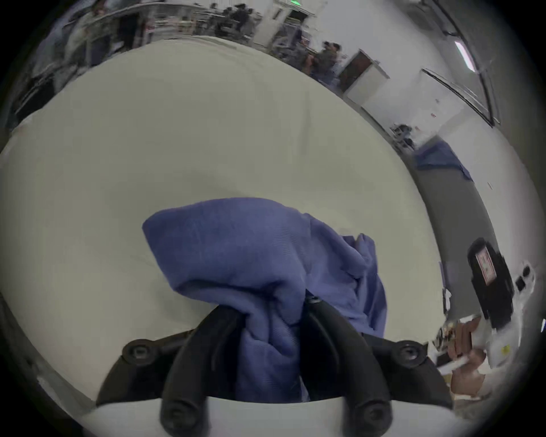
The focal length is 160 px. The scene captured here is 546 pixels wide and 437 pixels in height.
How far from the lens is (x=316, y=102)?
494mm

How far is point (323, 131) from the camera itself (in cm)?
38.5

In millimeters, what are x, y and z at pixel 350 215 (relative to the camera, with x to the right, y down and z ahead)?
(144, -7, 283)

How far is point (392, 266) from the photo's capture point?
30.3cm

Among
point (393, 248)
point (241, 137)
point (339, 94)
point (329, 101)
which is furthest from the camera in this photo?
point (339, 94)

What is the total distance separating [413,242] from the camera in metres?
0.436

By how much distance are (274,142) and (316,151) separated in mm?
102

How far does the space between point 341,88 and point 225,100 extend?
737.0 centimetres

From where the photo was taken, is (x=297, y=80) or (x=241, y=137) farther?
(x=297, y=80)

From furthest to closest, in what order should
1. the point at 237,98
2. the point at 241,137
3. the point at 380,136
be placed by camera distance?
the point at 380,136 → the point at 237,98 → the point at 241,137

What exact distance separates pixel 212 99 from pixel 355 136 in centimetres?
53.4

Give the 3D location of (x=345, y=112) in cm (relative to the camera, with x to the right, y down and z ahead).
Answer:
(37.8, -56.2, 67.9)

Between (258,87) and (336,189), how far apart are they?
0.337 meters

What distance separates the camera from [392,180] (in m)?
0.569

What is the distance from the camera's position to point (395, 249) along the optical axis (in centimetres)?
33.7

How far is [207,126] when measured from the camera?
8.61 inches

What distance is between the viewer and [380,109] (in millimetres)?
5091

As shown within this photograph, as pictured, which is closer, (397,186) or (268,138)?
(268,138)

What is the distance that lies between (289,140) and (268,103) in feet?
0.422

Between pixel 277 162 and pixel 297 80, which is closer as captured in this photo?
pixel 277 162

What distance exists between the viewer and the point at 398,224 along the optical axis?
40.6 centimetres

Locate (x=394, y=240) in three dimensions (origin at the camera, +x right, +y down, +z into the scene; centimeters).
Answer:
(32.4, 5.8, 35.2)

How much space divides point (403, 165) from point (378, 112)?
6.963 m
